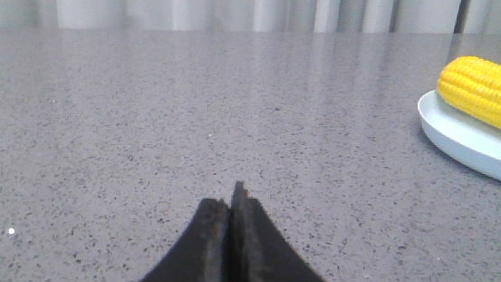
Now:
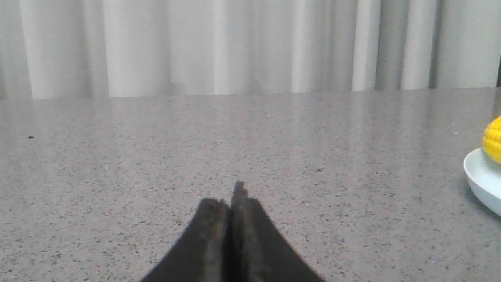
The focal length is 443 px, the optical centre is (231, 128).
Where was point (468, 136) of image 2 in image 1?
[423, 79]
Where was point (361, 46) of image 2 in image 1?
out of view
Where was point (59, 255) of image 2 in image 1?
[0, 189]
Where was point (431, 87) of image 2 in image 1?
[391, 31]
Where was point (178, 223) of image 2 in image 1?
[130, 159]
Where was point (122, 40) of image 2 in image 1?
out of view
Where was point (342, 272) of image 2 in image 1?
[294, 206]
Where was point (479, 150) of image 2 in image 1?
[433, 93]
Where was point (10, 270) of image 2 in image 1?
out of view
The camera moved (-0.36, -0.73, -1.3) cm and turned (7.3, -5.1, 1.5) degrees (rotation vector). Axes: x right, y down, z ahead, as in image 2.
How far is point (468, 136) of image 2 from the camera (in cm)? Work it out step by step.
Same point in image 1: (423, 79)
Lens distortion: small
Without the rotation = (423, 79) rotated by (-7.3, 5.1, -1.5) degrees = (470, 129)
Parallax in y = 129 - 136 = -7 px, too small to triangulate
Depth ≈ 51.5 cm
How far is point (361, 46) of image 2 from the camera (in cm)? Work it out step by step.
Same point in image 1: out of view, so can't triangulate
Depth ≈ 73.7 cm
